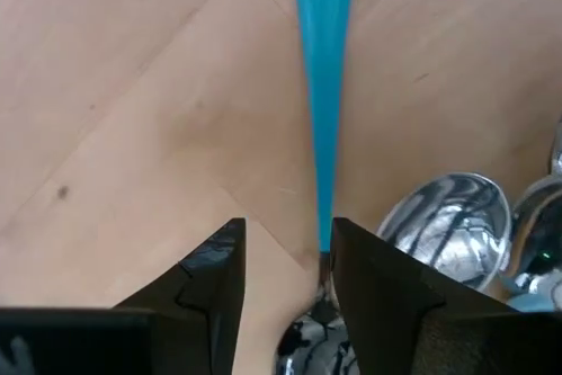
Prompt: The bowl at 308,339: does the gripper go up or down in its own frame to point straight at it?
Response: Down.

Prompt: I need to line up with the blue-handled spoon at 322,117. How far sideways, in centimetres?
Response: Right by 1.3 centimetres.

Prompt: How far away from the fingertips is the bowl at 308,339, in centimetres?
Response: 5.8 centimetres.

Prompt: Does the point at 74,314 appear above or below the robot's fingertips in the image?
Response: Below.

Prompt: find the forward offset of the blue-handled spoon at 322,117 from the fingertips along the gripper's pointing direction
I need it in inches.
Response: 0.9 inches.

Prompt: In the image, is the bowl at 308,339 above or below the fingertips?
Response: Below.

